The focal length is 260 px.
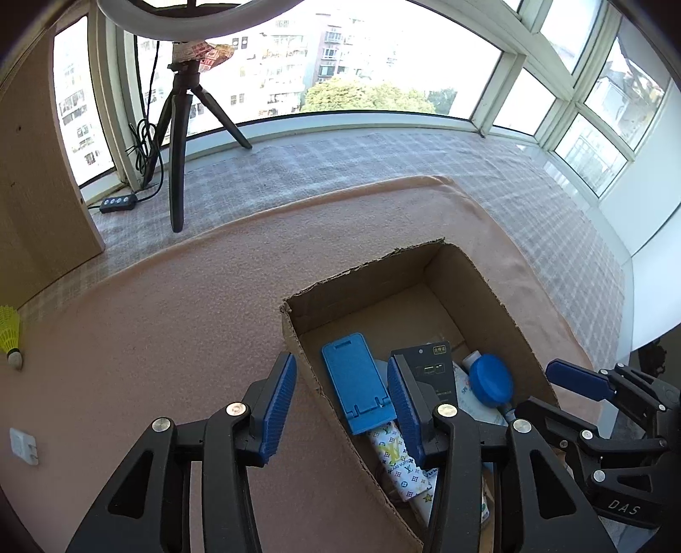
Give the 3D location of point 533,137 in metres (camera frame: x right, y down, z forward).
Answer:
(1.056, -0.827, 0.969)

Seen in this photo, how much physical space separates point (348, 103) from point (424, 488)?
0.636 meters

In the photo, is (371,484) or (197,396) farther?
(197,396)

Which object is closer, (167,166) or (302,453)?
(302,453)

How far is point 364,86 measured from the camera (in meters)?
0.444

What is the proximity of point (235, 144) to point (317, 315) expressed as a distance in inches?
13.87

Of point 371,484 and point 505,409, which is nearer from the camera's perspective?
point 371,484

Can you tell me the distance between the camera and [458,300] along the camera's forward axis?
25.5 centimetres

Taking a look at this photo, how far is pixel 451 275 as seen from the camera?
25.2 cm

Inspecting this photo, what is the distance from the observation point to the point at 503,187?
0.494m

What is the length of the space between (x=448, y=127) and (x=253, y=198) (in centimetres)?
61.7

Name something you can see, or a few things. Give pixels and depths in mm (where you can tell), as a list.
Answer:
- box (298, 340)
- white plug (24, 445)
- yellow birdie (11, 336)
- blue stand (358, 389): 198 mm
- pink cloth (170, 319): 218 mm

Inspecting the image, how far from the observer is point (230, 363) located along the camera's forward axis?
21.1 centimetres

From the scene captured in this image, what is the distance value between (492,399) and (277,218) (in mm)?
302

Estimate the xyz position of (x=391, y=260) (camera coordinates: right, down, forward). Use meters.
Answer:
(0.042, -0.022, 0.218)

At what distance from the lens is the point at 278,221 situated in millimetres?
303

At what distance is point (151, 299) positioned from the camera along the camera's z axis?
0.731 ft

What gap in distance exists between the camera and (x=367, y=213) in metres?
0.337
